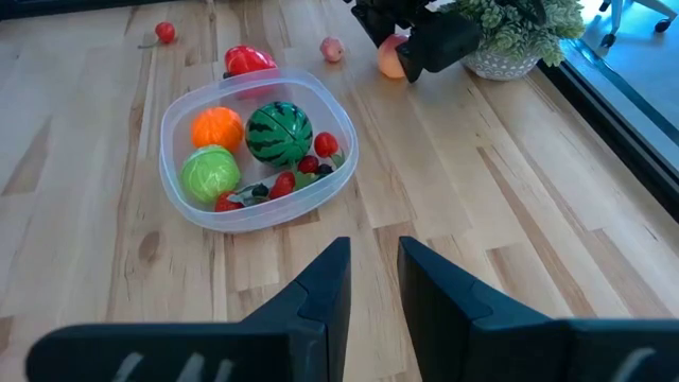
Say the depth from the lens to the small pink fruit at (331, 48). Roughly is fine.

About 17 in

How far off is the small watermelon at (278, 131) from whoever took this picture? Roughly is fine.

About 12 in

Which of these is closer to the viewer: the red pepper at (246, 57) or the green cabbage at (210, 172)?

The green cabbage

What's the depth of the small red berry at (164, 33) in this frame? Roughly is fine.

About 19 in

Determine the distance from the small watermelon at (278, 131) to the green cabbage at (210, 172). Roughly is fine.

About 3 in

